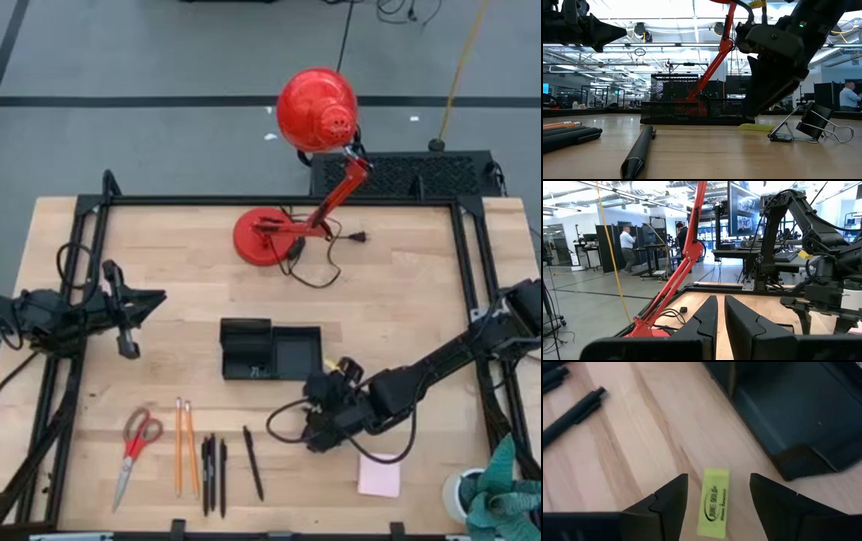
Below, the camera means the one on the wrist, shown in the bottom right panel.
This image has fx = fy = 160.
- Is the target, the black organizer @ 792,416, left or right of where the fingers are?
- Measured against the claw, the black organizer @ 792,416 lies right.
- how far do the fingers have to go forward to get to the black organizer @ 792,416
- The approach depth from the fingertips to the black organizer @ 792,416 is about 0.04 m.
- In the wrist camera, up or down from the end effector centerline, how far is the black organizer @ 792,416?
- To line the gripper up with the black organizer @ 792,416 in its own frame, it must move 0.04 m up.
